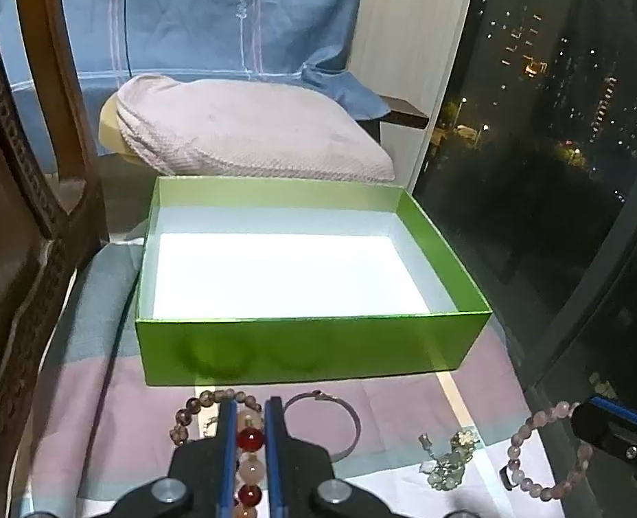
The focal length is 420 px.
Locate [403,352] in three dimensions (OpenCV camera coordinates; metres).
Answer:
(0.069, 0.072, 0.326)

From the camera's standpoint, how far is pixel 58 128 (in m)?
0.290

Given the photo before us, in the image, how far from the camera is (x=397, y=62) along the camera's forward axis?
1130 mm

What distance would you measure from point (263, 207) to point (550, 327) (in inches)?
28.96

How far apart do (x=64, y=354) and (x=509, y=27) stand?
4.079 ft

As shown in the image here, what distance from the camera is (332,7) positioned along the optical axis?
0.942 metres

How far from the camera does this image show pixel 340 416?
30.5 cm

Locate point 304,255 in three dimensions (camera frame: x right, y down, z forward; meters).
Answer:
(-0.015, -0.004, 0.453)

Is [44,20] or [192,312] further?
[192,312]

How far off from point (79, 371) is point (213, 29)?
0.921 meters

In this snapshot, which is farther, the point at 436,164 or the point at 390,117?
the point at 436,164

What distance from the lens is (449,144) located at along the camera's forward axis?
127.5 centimetres

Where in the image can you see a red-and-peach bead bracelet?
(249,470)

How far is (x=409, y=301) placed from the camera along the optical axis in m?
0.426

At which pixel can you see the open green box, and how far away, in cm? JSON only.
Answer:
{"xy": [309, 347], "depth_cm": 29.5}

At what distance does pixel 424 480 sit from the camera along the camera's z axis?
10.69 inches

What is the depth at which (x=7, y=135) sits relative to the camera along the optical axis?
188 millimetres

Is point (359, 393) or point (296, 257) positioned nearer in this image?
point (359, 393)

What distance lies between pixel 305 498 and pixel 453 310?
1.085 ft
